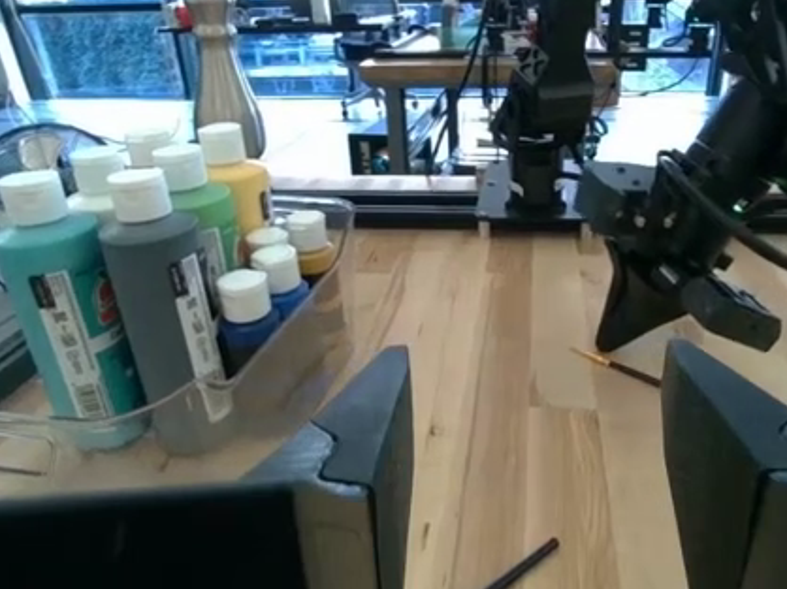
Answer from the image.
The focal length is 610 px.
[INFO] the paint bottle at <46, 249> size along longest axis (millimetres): 141
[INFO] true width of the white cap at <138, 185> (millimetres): 25
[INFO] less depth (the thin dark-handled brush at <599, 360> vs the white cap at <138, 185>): white cap
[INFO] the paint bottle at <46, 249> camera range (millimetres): 305
